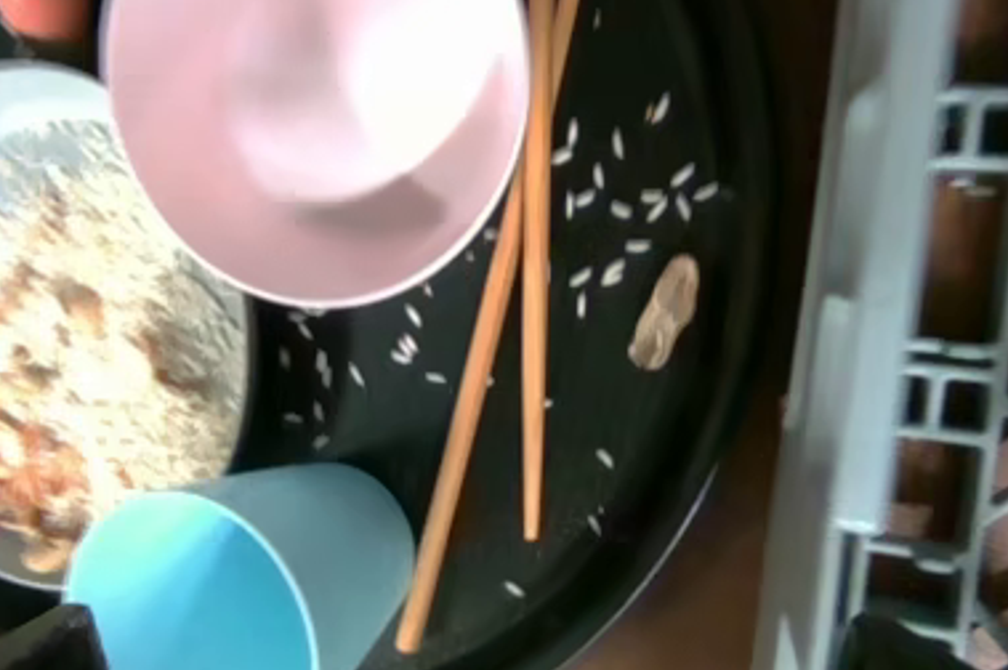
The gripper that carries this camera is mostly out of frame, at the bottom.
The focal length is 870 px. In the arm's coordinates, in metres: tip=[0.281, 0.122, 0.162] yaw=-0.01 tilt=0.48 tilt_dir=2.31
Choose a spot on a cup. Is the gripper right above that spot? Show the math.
Cup: at (243, 570)
Where the gripper would land: (651, 413)
Offset right in the image ≈ -0.120 m
Offset up in the image ≈ -0.053 m
Image right, in the arm's axes = (cos(yaw), sin(yaw)) = (cos(-0.01), sin(-0.01)) = (1.000, -0.010)
Image up, in the arm's axes = (-sin(yaw), cos(yaw)) = (0.010, 1.000)
Move = offset right · image right + offset up · image up = -0.120 · (1.000, -0.010) + (-0.053) · (0.010, 1.000) = (-0.121, -0.052) m
Goal = tip + move = (0.281, 0.122) + (-0.121, -0.052) = (0.160, 0.070) m
Length of the move = √((-0.121)² + (-0.052)²) = 0.132 m
Lined up (within 0.02 m)? 0.132 ≥ 0.02, so no
